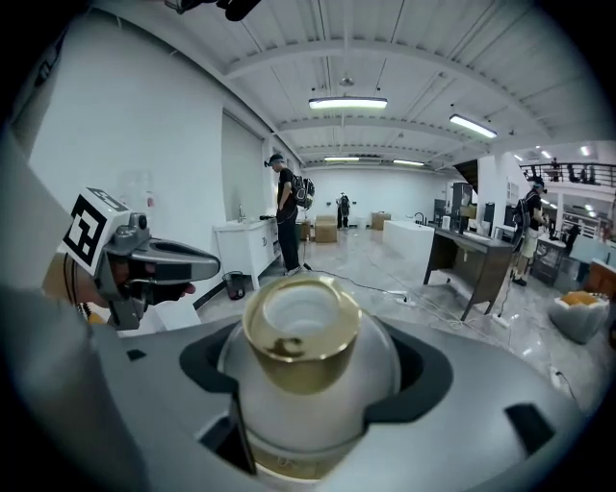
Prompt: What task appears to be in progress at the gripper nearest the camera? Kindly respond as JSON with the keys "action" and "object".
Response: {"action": "holding or grasping", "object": "pale rounded object with a shiny gold-coloured top"}

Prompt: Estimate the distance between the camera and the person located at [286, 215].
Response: 1.82 m

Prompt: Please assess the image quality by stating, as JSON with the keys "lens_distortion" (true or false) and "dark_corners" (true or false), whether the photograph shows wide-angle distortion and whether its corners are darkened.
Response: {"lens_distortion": true, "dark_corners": true}

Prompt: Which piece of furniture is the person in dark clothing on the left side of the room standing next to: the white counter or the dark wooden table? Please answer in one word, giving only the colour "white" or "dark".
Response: White

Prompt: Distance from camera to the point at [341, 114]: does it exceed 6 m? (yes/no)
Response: No

